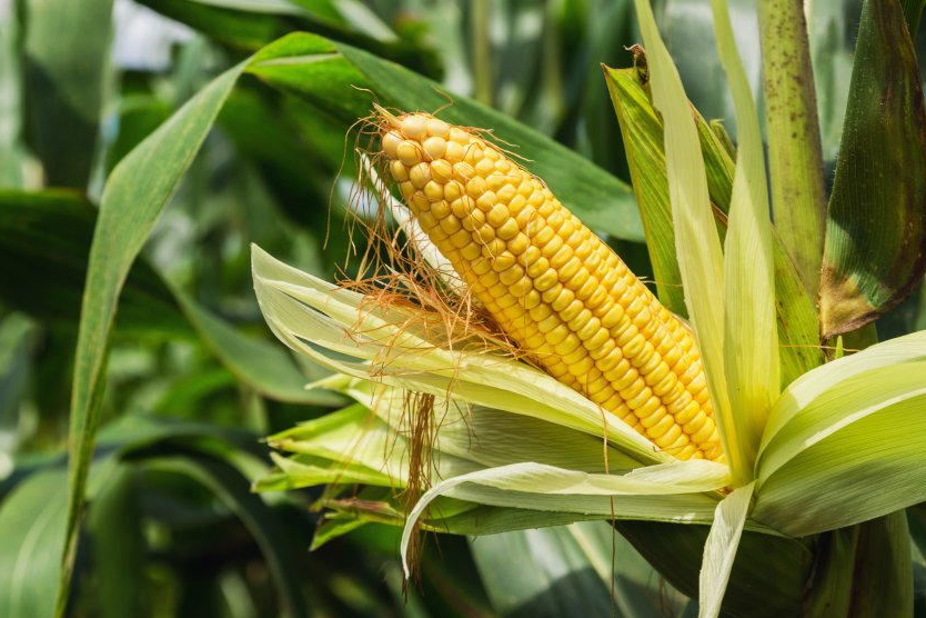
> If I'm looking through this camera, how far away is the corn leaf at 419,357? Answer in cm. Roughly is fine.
45 centimetres
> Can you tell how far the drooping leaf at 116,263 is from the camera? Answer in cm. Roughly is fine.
48 centimetres
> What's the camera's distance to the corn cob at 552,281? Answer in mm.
429 millimetres
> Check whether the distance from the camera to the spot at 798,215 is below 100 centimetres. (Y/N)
Y
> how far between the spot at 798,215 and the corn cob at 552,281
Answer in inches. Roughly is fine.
4 inches
